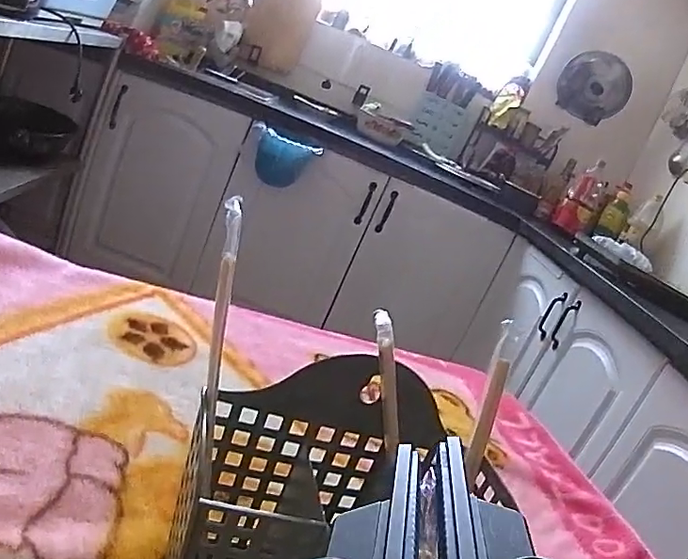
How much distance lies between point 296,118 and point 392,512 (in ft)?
4.92

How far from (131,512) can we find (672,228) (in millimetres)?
1938

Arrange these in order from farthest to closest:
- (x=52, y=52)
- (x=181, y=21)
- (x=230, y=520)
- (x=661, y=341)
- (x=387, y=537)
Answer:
(x=181, y=21), (x=52, y=52), (x=661, y=341), (x=230, y=520), (x=387, y=537)

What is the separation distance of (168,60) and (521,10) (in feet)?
4.54

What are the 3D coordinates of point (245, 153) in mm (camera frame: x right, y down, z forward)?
(-271, -341, 1542)

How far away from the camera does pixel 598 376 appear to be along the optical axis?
106.0cm

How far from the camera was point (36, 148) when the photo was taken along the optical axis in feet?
4.06

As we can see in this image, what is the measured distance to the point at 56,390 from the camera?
40.9 cm

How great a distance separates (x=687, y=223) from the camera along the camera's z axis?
1700 millimetres

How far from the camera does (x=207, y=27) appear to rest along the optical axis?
174.9 centimetres

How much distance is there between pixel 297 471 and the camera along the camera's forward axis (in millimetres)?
300

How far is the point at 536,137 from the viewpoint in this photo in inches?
79.75

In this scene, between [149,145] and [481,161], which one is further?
[481,161]

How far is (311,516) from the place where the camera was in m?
0.27

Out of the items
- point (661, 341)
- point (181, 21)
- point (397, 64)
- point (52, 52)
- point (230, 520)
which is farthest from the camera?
point (397, 64)

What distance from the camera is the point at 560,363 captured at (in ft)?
3.96

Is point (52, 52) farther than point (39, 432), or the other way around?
point (52, 52)

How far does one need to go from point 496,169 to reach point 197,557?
1.96 metres

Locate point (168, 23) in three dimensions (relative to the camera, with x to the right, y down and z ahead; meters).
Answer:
(-0.625, -0.888, 1.823)

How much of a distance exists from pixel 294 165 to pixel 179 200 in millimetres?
354

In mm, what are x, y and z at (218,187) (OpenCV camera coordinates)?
(-348, -255, 1572)

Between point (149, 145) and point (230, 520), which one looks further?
point (149, 145)

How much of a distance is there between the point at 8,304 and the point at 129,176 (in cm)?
115.3
